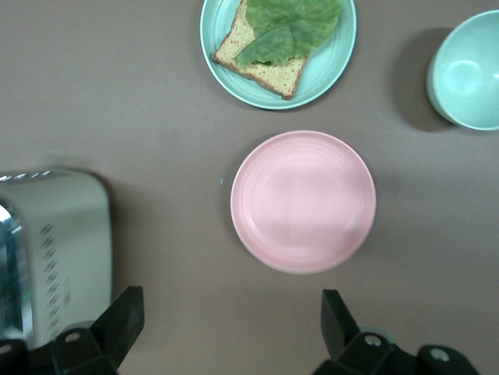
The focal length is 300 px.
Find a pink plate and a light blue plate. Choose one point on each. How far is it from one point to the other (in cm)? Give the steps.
Pink plate: pixel (304, 194), depth ≈ 43.9 cm
Light blue plate: pixel (326, 64), depth ≈ 40.2 cm
Offset across the image ≈ 17.6 cm
Depth offset = 43.9 - 40.2 = 3.7 cm
Total distance = sqrt(offset across the image^2 + depth offset^2) = sqrt(17.6^2 + 3.7^2) = 18.0 cm
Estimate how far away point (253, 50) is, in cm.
38.1
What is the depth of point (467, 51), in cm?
38.5
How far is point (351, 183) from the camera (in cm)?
42.7
